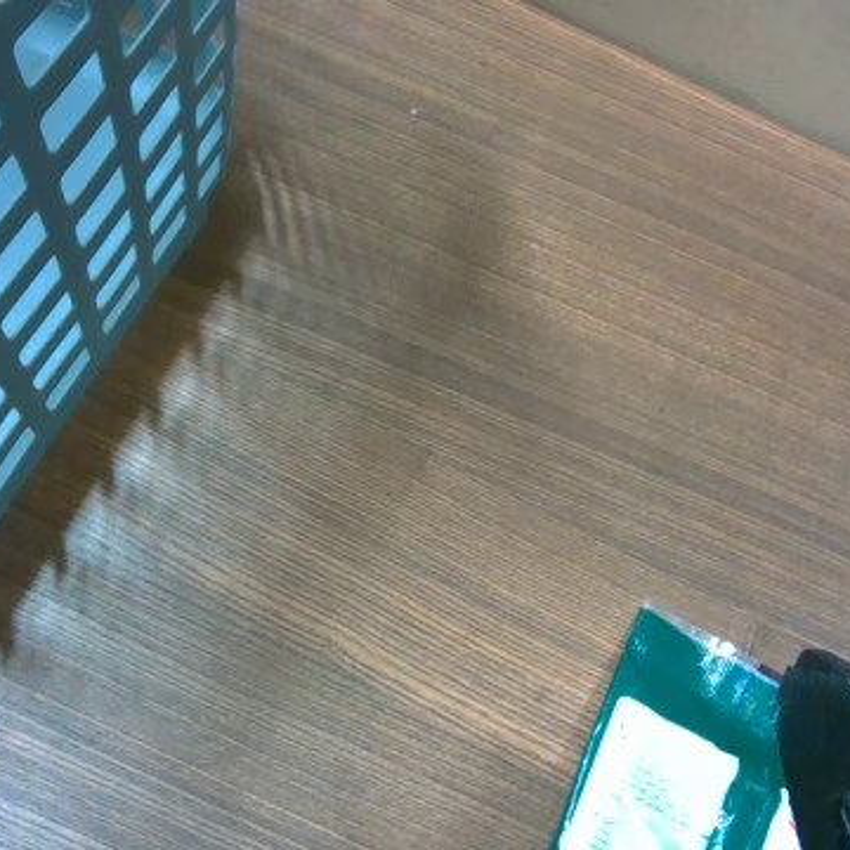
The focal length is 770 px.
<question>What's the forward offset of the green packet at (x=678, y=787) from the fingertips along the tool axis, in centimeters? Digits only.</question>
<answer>13.7</answer>
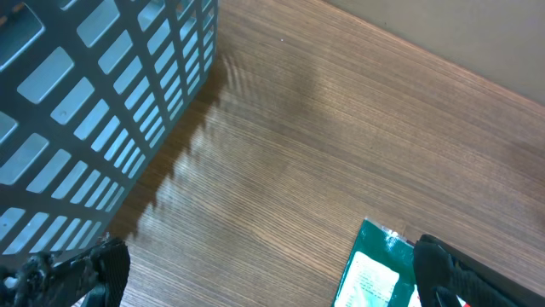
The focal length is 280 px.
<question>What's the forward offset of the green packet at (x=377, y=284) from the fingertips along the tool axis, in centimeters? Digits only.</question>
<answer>13.7</answer>
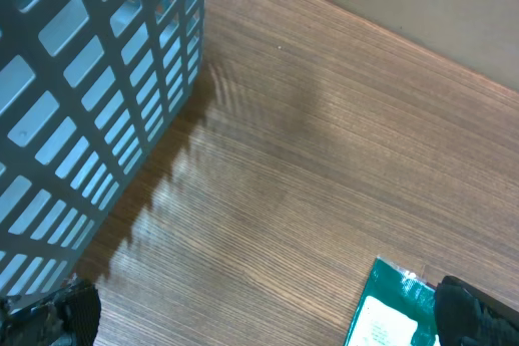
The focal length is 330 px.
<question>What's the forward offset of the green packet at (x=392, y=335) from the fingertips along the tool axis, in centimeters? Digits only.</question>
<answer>13.6</answer>
